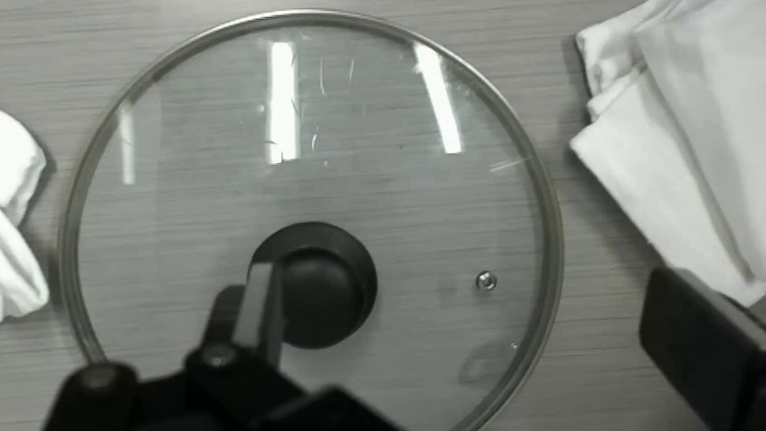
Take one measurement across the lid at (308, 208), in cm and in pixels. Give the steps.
True size ≈ 24.4 cm
Opposite edges: (81, 159), (561, 263)
Size in pixels = sqrt((561 - 81)^2 + (263 - 159)^2) = 491 px
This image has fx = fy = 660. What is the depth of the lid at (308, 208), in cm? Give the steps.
Distance from the camera = focal length * true size / size in pixels = 660 * 24.4 / 491 = 32.8 cm
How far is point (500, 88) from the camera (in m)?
0.319
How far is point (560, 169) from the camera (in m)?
0.326
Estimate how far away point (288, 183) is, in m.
0.328
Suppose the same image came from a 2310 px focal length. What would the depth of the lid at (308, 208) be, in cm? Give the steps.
Distance from the camera = focal length * true size / size in pixels = 2310 * 24.4 / 491 = 114.8 cm
